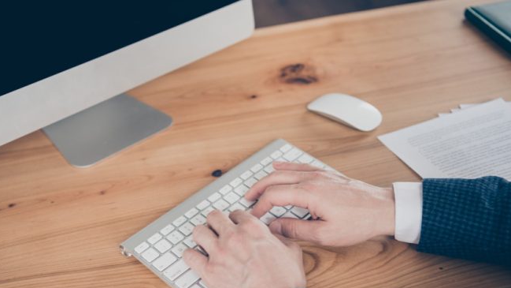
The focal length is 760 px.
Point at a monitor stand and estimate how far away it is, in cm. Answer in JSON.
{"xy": [105, 130], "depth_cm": 111.3}
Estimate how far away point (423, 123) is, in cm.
109.2
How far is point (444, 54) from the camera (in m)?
1.24
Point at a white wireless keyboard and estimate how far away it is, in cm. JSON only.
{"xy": [194, 212], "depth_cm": 96.2}
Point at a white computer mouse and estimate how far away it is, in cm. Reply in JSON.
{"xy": [347, 110], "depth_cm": 110.1}
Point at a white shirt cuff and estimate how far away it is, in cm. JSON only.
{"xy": [408, 211], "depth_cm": 92.2}
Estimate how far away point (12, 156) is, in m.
1.09
